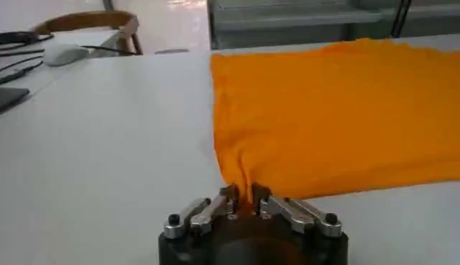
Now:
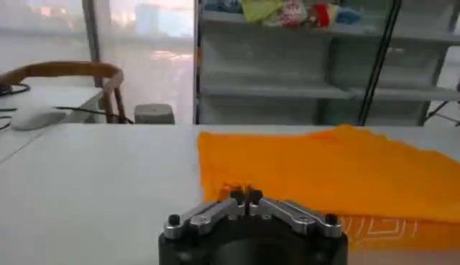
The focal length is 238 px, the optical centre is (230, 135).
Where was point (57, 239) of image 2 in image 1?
[96, 132]
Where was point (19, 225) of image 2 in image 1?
[66, 125]
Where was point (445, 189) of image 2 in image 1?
out of view
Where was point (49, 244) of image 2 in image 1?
[90, 135]
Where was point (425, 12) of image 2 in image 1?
out of view
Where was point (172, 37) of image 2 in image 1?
out of view
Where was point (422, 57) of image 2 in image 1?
out of view
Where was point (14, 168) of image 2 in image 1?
[53, 91]
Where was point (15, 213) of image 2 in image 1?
[61, 118]
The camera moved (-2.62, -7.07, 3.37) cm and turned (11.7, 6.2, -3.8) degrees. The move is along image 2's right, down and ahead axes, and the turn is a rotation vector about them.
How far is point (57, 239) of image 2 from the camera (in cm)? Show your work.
Match in image 1: (96, 132)
Lens distortion: small
Corrected for the turn = (96, 132) rotated by (-11.7, -6.2, 3.8) degrees = (56, 172)
Shift in y = 172 - 239 = -67 px
Pixels from centre = 172 - 135 = 37 px
Depth = (focal length × move down - pixels from centre × move ahead) / shift = (238 × (-7.07) - 37 × 3.37) / (-67) = (-1682.66 - 124.69) / (-67) = -1807.35 / (-67) = 27.0 cm
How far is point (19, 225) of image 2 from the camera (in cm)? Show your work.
Match in image 1: (66, 125)
Lens distortion: small
Corrected for the turn = (66, 125) rotated by (-11.7, -6.2, 3.8) degrees = (23, 162)
Shift in y = 162 - 225 = -63 px
Pixels from centre = 162 - 135 = 27 px
Depth = (focal length × move down - pixels from centre × move ahead) / shift = (238 × (-7.07) - 27 × 3.37) / (-63) = (-1682.66 - 90.99) / (-63) = -1773.65 / (-63) = 28.2 cm
